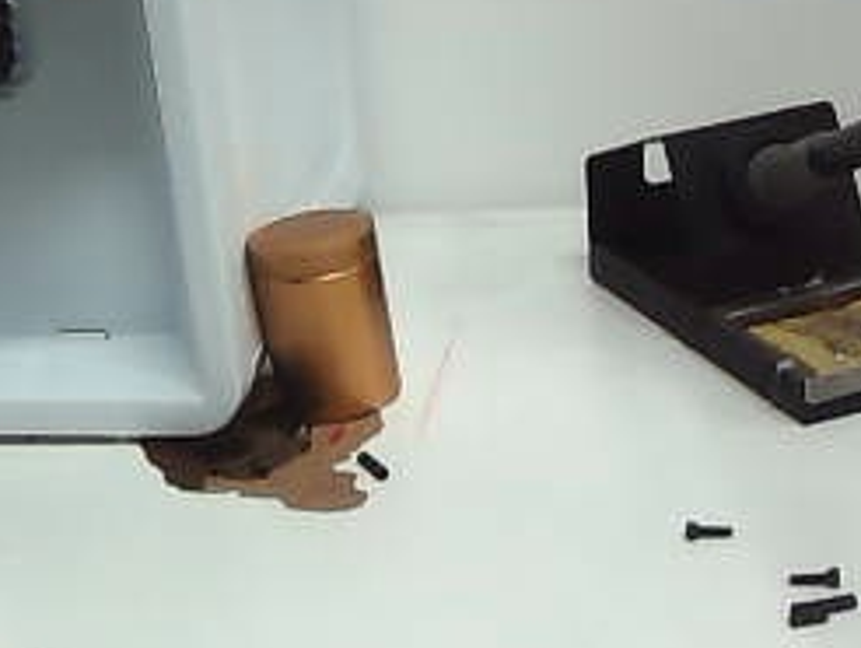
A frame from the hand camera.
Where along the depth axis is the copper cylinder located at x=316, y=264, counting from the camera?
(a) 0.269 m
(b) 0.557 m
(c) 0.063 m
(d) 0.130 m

(b)

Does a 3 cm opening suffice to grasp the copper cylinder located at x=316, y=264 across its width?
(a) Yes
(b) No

(b)

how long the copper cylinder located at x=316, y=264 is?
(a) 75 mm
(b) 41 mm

(a)

